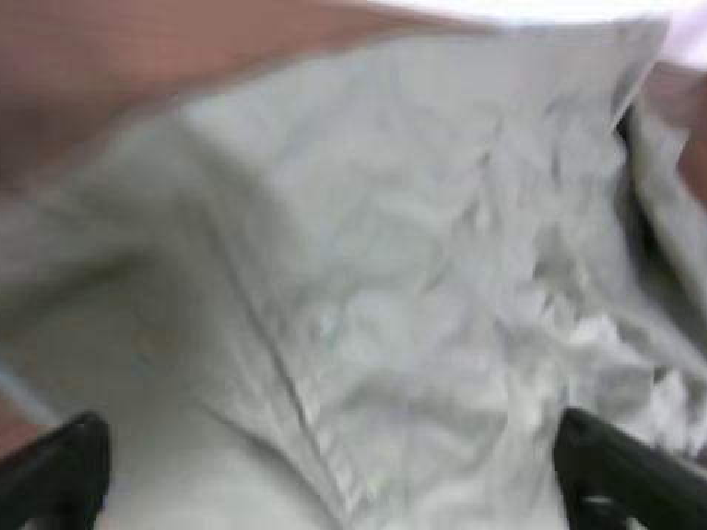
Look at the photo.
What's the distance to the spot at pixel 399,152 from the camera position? approximately 27.4cm
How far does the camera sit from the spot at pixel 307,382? approximately 20.6cm
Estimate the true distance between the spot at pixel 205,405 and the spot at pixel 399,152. approximately 17.2cm
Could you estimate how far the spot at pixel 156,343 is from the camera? approximately 17.5cm
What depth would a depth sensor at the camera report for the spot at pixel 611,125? approximately 43.1cm
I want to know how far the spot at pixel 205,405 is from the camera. approximately 18.0cm
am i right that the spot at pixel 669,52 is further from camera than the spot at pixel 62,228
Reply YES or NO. YES
